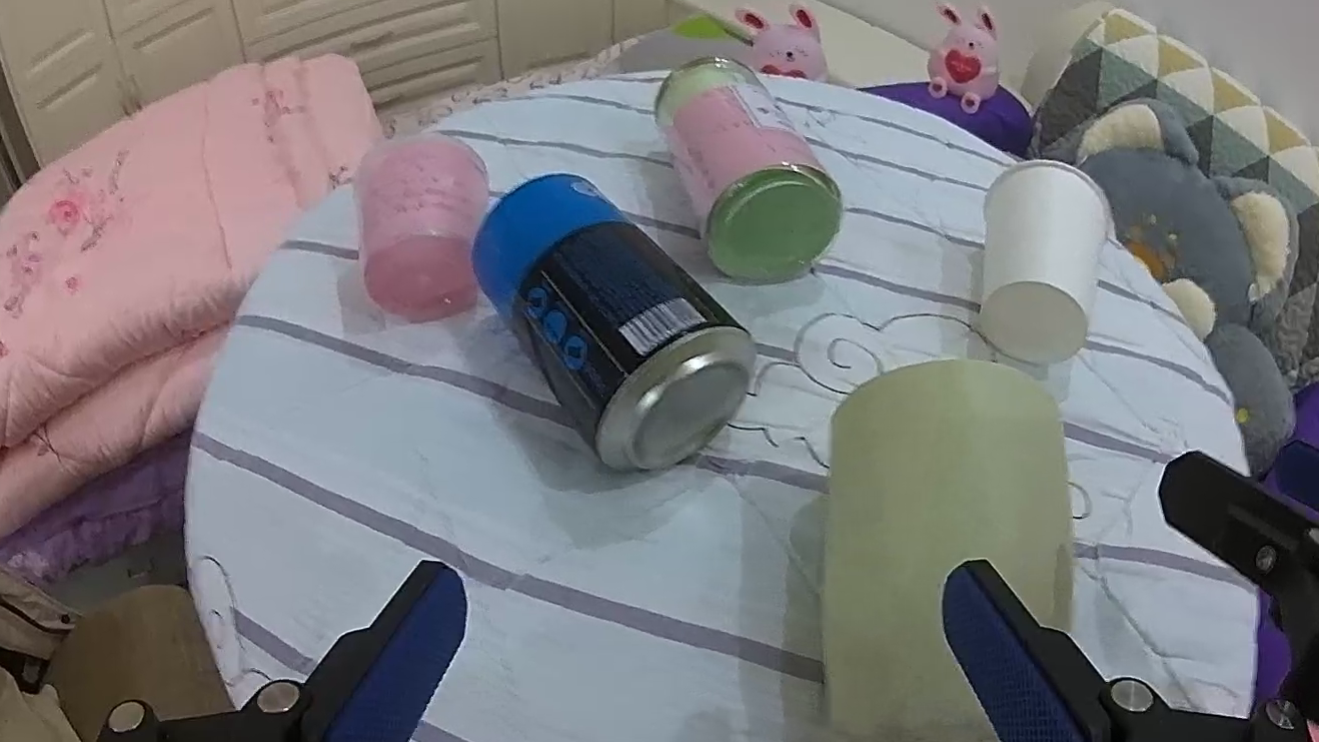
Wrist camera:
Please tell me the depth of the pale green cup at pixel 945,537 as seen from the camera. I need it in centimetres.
Around 14.1cm.
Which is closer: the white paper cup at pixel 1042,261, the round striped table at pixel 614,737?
The round striped table is closer to the camera.
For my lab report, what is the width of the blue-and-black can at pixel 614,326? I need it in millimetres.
roughly 58mm
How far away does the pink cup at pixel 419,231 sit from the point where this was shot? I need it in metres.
I'd estimate 0.226m.
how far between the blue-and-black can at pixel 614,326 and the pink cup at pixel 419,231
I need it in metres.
Just about 0.106m.
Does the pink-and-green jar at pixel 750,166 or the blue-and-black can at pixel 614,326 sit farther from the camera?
I'd go with the pink-and-green jar.
